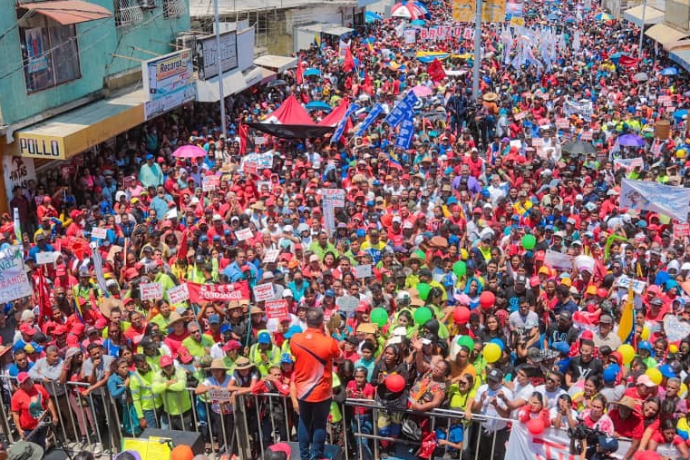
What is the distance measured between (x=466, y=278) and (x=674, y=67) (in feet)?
102

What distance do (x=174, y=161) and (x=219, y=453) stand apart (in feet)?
44.1

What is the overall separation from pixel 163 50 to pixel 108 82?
3869mm

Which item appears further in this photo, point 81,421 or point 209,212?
point 209,212

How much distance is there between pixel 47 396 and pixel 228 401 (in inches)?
80.0

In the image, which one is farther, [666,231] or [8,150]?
[8,150]

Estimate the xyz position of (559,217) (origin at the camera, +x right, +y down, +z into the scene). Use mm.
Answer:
(3912, -231, 13823)

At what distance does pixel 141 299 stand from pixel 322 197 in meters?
4.50

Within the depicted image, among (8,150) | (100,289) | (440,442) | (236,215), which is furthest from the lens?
(8,150)

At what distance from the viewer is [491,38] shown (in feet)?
148

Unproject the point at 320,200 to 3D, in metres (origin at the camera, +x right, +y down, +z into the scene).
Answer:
(-0.48, -0.59, 14.97)

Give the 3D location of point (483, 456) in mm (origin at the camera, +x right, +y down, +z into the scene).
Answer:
(1450, 2369, 7908)

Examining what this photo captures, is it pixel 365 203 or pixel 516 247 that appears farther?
pixel 365 203

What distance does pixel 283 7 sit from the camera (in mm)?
37287

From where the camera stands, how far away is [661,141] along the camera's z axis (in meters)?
21.9

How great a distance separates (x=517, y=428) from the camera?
23.7 ft

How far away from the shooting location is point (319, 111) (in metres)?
25.4

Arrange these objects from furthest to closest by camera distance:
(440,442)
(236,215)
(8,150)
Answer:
1. (8,150)
2. (236,215)
3. (440,442)

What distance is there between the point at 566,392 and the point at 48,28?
16.2m

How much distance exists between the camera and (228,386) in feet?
25.8

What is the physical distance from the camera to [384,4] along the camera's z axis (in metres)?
63.6

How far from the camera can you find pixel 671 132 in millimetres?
22733

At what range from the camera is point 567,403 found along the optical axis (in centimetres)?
717
